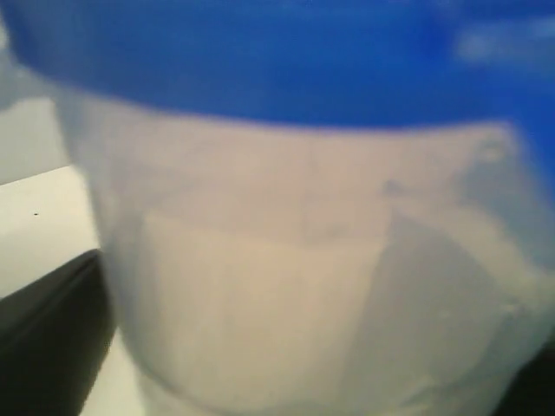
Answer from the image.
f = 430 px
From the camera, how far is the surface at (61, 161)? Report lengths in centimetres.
~35.9 cm
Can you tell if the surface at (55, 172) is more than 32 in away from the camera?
No
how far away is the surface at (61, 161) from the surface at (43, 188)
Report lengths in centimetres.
~3.7 cm
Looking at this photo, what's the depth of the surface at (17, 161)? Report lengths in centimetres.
~33.7 cm
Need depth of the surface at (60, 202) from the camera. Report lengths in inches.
~12.4 in
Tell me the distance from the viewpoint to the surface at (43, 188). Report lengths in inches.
~13.0 in
